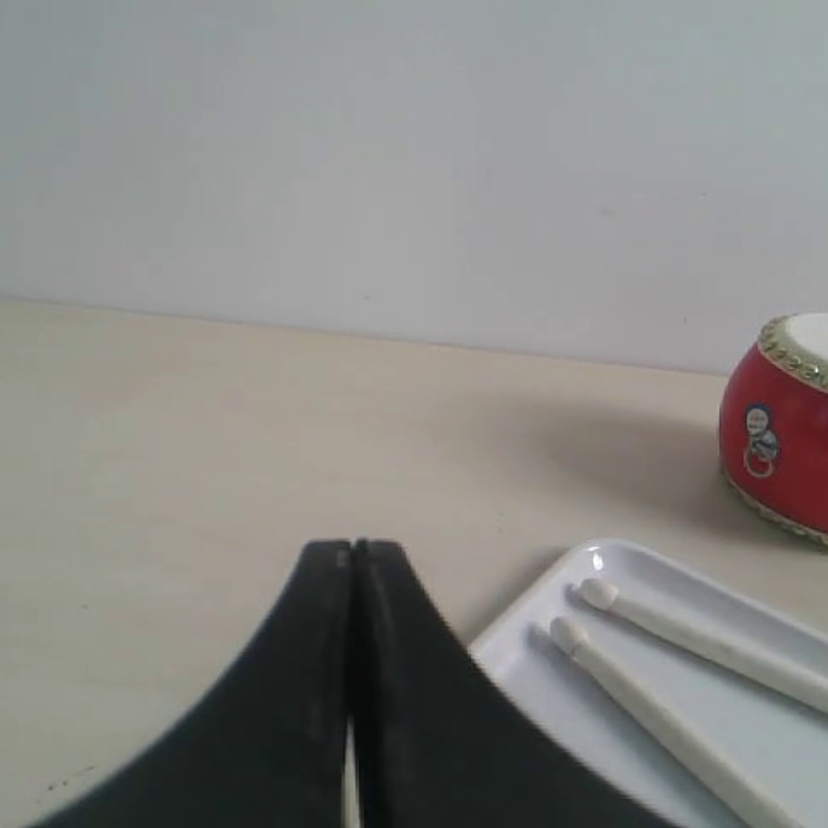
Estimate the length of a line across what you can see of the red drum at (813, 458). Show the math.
Physical size: about 13.5 cm
Edges: (813, 314), (813, 540)
Apparent size = 540 - 314 = 226 px
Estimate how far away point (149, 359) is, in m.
0.64
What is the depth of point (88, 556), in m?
0.43
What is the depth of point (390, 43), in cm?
59.5
